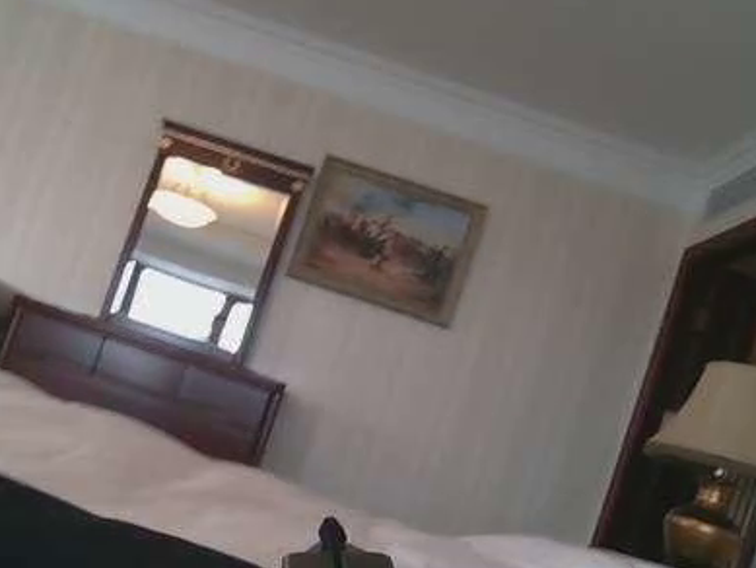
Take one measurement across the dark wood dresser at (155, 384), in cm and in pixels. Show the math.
True size ≈ 114.5 cm
Edges: (10, 328), (271, 429)
Size in the image = sqrt((271 - 10)^2 + (429 - 328)^2) = 280 px
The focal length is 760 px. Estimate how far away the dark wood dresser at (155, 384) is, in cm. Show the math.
Distance from the camera = focal length * true size / size in the image = 760 * 114.5 / 280 = 310.8 cm
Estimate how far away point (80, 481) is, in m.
0.714
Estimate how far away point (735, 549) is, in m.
2.203
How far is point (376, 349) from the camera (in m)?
3.579
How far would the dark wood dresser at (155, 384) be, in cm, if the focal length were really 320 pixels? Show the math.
Distance from the camera = focal length * true size / size in the image = 320 * 114.5 / 280 = 130.9 cm
